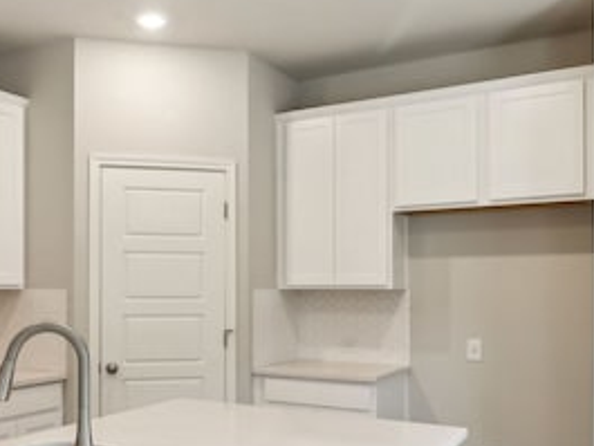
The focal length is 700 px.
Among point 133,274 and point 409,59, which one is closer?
point 133,274

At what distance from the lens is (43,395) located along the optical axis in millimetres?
3505

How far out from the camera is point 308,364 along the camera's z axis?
14.3 ft

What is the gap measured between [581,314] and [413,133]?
134 cm

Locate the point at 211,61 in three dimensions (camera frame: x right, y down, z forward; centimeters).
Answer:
(-50, -91, 412)

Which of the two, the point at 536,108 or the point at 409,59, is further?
the point at 409,59

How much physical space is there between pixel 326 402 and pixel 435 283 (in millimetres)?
1020

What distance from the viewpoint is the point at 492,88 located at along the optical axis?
12.8 ft

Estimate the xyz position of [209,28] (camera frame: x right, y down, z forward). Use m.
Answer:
(-0.48, -1.01, 3.81)

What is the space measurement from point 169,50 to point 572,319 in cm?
267

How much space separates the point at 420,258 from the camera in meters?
4.38

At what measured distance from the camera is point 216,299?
3.92m

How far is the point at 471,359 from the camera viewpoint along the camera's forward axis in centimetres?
420

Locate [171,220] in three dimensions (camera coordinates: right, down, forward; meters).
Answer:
(-0.71, -0.01, 3.89)

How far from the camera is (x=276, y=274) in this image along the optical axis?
4322mm

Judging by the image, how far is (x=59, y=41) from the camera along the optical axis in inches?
153

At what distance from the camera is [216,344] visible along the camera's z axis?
12.7 ft

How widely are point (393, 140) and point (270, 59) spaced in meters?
0.89

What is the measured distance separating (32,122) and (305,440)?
2.71 m

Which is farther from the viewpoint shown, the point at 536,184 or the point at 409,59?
the point at 409,59

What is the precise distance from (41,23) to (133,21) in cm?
48
